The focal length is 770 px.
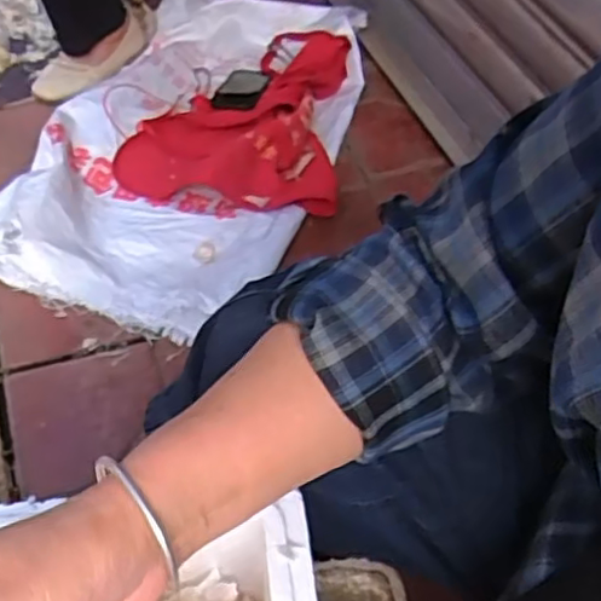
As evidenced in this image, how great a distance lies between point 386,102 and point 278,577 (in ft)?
3.662

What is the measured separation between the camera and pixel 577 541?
35.7 centimetres

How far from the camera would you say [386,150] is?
132.2cm

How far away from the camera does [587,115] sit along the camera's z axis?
11.64 inches

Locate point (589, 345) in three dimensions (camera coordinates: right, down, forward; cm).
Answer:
(10.4, 1.6, 27.6)

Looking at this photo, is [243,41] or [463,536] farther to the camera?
[243,41]

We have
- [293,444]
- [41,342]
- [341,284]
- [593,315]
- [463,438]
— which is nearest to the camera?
[593,315]

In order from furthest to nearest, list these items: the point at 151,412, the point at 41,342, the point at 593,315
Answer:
the point at 41,342, the point at 151,412, the point at 593,315

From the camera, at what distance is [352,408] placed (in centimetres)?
34.3

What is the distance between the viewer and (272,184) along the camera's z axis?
122.2cm

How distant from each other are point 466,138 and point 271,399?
1023 millimetres

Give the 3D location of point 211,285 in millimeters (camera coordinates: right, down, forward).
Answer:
(-124, -20, 1060)

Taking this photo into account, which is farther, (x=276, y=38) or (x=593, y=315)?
(x=276, y=38)

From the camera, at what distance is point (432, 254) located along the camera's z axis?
0.365m

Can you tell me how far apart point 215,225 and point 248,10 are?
554mm

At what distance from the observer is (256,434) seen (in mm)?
328

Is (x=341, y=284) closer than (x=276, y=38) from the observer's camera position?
Yes

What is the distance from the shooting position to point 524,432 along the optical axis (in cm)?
45.0

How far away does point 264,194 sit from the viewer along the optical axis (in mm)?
1213

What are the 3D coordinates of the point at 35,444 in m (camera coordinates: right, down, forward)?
(-0.319, 0.173, 0.910)

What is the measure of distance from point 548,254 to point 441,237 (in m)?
0.055

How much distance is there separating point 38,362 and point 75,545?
0.768 metres

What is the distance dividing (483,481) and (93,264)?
0.752m
